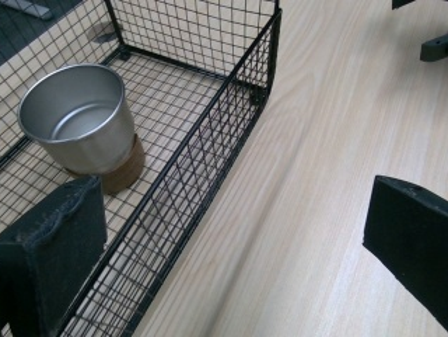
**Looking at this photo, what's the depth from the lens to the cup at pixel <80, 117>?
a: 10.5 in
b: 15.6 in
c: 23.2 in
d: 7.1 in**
a

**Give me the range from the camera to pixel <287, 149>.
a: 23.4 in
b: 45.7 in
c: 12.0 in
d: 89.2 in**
c

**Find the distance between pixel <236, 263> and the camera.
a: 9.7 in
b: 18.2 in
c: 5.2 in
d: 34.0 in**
a

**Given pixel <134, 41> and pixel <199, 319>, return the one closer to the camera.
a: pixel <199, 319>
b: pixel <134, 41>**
a

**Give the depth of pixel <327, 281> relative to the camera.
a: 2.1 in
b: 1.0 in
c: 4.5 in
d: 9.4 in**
d

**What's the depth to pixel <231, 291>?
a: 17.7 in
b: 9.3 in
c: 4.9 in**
b

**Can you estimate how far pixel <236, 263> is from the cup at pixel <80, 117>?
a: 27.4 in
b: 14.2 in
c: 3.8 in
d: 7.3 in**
d

